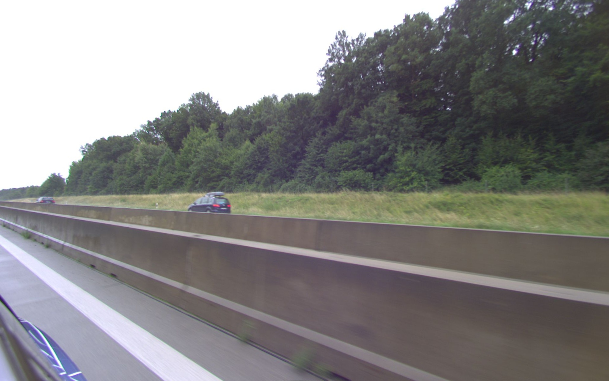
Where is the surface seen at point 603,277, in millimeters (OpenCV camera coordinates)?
(3469, 969, 3611)

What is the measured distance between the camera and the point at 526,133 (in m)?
37.5

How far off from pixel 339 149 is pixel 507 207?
28872mm

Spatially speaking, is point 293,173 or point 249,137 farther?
point 249,137

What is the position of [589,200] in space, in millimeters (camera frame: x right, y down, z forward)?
(18483, 705, 20160)

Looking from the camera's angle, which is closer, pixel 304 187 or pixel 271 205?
pixel 271 205

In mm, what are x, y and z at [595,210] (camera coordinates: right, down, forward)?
(18244, 1264, 19514)

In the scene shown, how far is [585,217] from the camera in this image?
19.1m

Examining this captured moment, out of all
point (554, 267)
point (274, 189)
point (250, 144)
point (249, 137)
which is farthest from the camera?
point (249, 137)

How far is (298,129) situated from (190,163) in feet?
106

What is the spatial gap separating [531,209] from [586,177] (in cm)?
1196

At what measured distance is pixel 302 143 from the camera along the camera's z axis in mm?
57057

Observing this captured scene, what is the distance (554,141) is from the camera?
3606 centimetres

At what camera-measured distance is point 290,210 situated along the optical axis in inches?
1372

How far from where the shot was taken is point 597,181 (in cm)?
2716

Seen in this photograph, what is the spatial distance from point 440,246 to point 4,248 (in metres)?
11.9

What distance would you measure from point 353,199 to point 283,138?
32.8 m

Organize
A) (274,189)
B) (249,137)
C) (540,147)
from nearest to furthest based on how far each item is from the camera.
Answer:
(540,147) < (274,189) < (249,137)

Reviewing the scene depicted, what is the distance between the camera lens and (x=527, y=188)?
101 ft

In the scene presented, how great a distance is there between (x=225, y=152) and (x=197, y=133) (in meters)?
17.1

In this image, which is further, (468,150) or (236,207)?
(468,150)

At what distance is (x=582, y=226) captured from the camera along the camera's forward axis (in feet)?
60.8

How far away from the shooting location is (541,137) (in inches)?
1459
